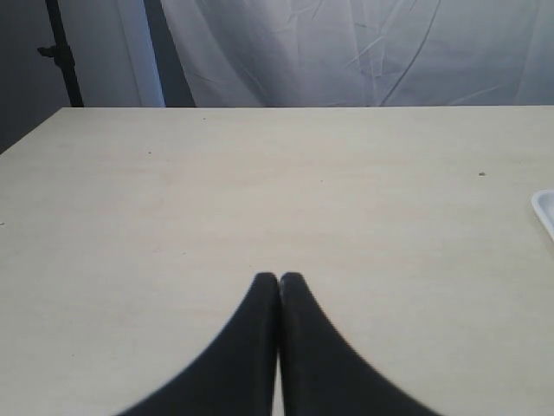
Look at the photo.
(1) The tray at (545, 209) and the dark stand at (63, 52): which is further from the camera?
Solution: dark stand
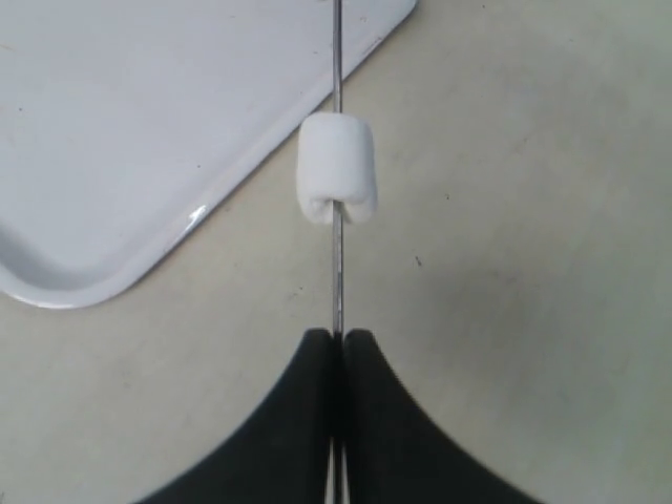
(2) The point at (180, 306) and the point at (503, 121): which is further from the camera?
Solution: point at (503, 121)
